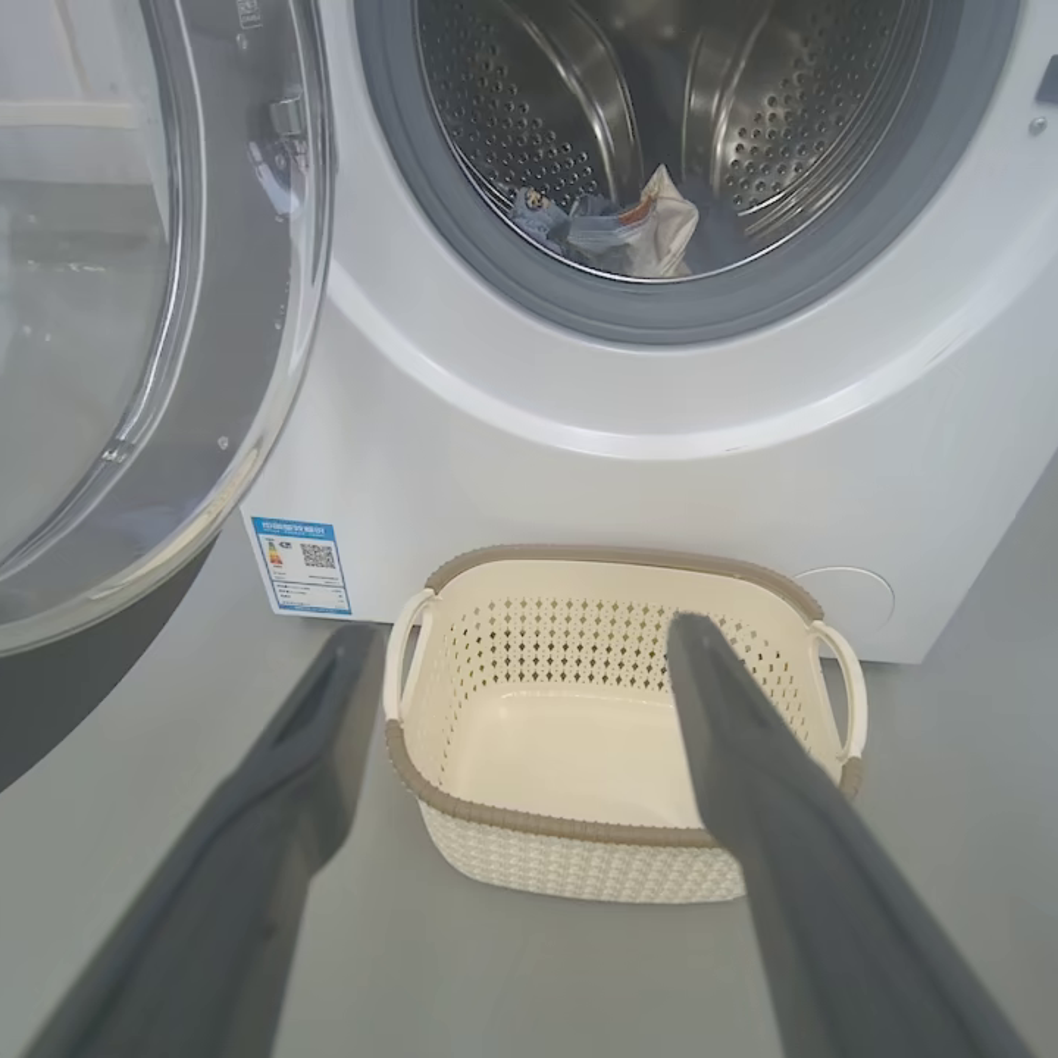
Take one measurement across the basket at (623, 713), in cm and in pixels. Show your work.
True size ≈ 22.8 cm
Edge pixels: (613, 899), (633, 552)
Size in pixels = √((633 − 613)² + (899 − 552)²) = 348 px
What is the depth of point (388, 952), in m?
0.434
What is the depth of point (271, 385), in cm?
25.9
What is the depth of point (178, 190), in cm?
27.3
